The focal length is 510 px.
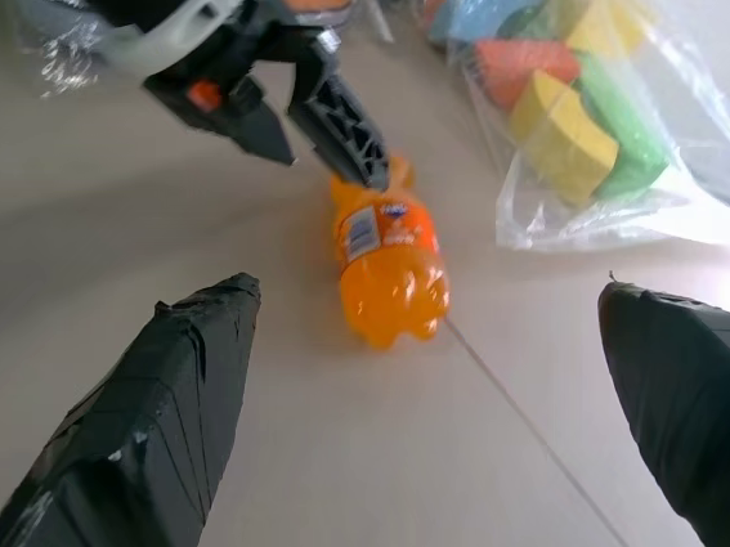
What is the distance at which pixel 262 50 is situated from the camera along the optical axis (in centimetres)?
21.1

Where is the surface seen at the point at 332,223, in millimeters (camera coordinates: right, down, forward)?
(-22, -34, 345)

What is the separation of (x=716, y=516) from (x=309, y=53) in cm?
19.6

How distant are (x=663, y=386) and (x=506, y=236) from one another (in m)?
0.326

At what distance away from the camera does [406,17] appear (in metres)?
0.541

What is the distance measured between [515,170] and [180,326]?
41.7 centimetres

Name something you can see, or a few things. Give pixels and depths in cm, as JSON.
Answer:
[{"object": "bottle", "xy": [386, 267], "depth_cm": 27.1}]

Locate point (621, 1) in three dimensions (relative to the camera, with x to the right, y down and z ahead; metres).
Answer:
(0.257, -0.273, 0.492)

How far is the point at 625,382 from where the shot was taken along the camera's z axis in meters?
0.089

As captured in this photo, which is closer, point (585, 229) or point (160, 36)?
point (160, 36)

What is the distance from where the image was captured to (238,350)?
0.293ft

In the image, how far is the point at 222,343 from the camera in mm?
80

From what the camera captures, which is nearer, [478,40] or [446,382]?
[446,382]

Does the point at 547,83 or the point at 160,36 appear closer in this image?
the point at 160,36

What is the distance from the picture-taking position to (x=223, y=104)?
21.4 centimetres

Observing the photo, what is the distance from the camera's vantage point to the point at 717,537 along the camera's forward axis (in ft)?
0.222

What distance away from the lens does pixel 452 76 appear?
0.508m

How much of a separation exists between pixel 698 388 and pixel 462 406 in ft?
0.769
